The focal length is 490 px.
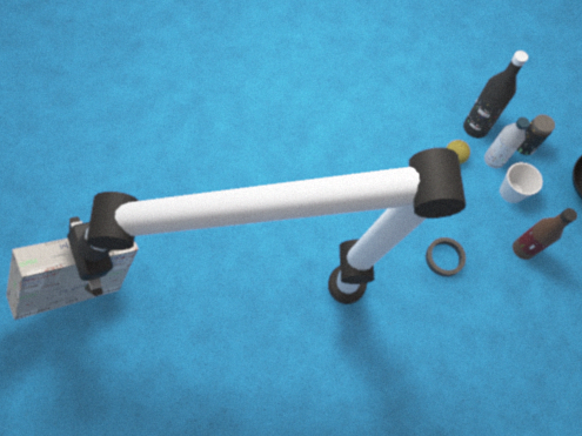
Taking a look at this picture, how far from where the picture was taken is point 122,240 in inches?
31.00

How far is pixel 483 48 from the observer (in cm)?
147.7

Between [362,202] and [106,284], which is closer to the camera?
[362,202]

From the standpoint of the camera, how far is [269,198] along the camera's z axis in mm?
712

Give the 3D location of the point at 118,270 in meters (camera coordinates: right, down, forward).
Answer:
(-0.367, 0.112, 1.072)

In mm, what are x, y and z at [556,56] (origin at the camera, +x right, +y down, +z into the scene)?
(835, -507, 1468)

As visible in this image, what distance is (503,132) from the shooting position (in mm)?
1205

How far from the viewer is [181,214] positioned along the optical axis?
0.752 metres

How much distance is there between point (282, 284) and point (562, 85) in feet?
3.437

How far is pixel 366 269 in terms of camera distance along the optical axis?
3.182ft

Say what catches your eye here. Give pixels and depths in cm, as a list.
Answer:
- box (55, 277): 96.4 cm
- bottle (494, 99): 119.1 cm

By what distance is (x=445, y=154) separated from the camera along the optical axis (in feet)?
2.125

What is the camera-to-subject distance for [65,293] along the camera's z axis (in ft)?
3.402

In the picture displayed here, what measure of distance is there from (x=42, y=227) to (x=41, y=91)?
41.6 cm

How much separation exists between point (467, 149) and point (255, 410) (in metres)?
0.837

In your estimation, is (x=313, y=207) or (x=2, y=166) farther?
(x=2, y=166)

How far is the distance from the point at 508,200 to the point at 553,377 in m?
0.451

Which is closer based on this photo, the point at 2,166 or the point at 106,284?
the point at 106,284
